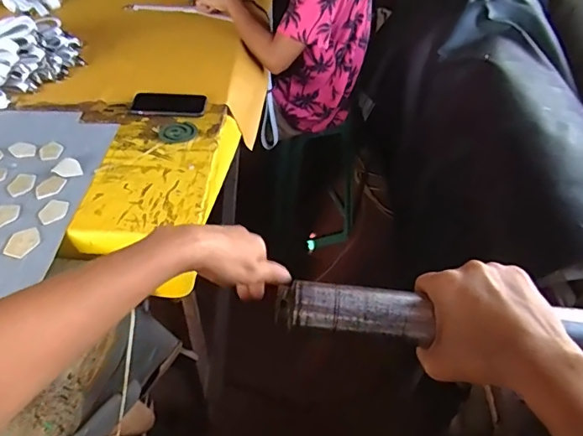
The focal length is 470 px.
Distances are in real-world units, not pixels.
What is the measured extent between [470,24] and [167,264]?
1.32 m

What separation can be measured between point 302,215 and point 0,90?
1.07m

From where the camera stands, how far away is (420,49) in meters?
1.54

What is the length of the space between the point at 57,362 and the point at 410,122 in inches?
49.63

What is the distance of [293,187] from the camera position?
166.2 cm

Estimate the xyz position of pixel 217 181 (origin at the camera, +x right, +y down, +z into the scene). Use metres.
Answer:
(-0.144, -0.071, 0.905)

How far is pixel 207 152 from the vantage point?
2.891 feet

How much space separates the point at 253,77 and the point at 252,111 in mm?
121

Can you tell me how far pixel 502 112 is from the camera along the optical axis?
110.9cm

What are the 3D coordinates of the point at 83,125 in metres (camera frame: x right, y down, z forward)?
(-0.414, -0.185, 0.932)

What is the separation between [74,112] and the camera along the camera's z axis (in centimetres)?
97.7

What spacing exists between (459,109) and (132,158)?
83.9 cm

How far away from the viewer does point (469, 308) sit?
1.031 ft

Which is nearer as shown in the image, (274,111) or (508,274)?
(508,274)

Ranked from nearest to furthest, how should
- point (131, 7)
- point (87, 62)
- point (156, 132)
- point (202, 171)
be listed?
point (202, 171) < point (156, 132) < point (87, 62) < point (131, 7)

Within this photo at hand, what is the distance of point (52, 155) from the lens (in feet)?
2.79

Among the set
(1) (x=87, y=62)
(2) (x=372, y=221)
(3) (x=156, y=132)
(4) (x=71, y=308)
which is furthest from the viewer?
(2) (x=372, y=221)

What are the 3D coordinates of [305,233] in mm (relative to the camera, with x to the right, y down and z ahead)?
(55, 62, 1852)

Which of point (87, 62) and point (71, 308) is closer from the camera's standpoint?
point (71, 308)

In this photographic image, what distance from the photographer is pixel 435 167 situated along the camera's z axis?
3.954 ft

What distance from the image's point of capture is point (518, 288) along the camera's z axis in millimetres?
326

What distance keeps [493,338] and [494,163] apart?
0.83 metres

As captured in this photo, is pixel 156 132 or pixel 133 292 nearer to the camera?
pixel 133 292
